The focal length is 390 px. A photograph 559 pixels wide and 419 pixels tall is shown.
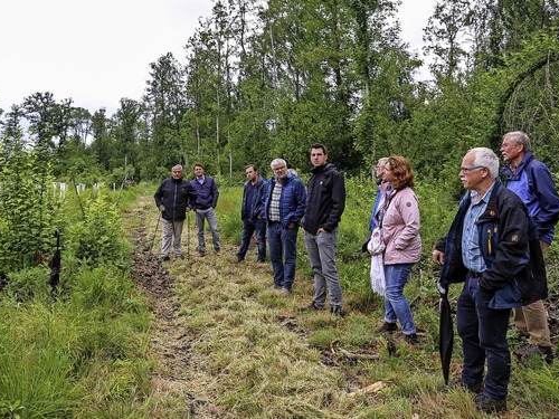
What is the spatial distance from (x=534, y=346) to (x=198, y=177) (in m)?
6.83

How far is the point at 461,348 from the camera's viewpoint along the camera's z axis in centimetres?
394

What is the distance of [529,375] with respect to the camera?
3.22 metres

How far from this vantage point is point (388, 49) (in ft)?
48.5

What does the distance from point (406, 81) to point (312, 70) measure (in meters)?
4.79

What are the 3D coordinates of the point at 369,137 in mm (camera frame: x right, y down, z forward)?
(3168, -2542, 14092)

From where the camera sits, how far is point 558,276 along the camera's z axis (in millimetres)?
4564

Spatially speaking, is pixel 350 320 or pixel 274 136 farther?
pixel 274 136

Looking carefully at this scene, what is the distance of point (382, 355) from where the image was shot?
385cm

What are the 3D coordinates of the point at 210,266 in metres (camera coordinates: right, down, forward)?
(-1.35, 1.11, 7.54)

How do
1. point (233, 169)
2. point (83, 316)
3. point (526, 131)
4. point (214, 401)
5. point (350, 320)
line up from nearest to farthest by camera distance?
1. point (214, 401)
2. point (83, 316)
3. point (350, 320)
4. point (526, 131)
5. point (233, 169)

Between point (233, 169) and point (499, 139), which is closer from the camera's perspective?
point (499, 139)

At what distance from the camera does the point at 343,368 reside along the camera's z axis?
12.2 feet

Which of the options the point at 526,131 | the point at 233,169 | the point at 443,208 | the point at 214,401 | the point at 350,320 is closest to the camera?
the point at 214,401

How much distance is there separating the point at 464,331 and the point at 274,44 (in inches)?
937

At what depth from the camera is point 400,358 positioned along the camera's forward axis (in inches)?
151

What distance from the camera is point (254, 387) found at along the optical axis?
3.31m

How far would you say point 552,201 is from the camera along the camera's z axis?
360cm

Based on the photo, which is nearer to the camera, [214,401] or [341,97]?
[214,401]

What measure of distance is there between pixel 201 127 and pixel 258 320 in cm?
2622

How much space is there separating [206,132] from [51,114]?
3124 cm

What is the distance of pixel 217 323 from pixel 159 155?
36929 mm

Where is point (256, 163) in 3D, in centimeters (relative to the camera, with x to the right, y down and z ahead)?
(-134, -263, 2230)
